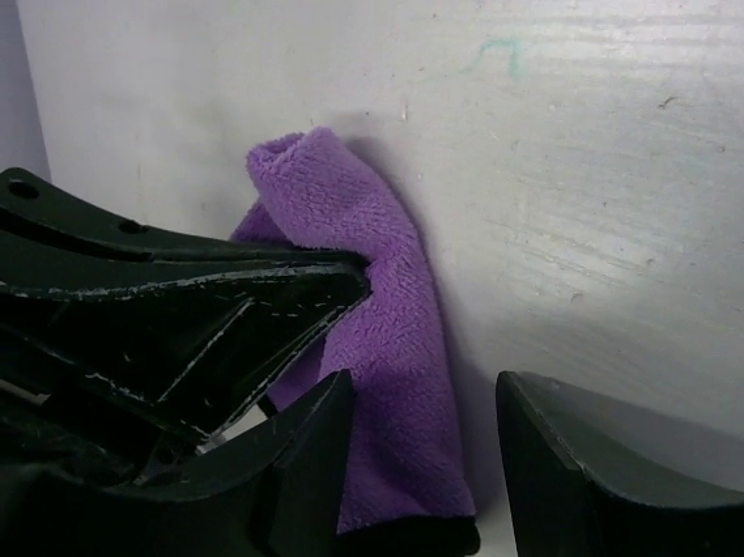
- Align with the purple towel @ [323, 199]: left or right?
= left
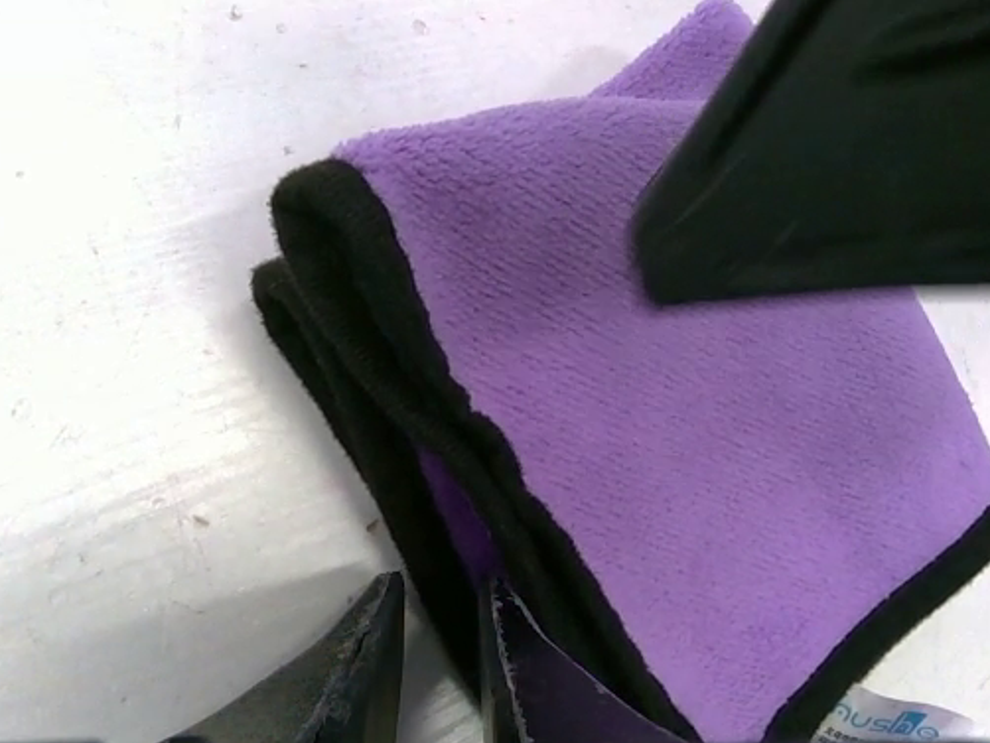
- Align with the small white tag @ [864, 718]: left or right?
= right
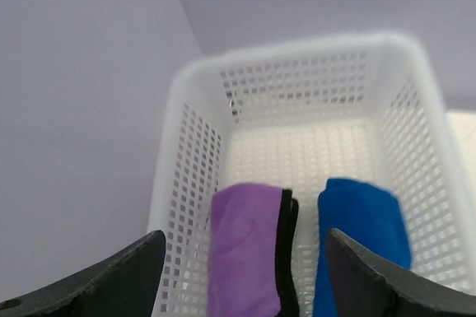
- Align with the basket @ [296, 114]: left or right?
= right
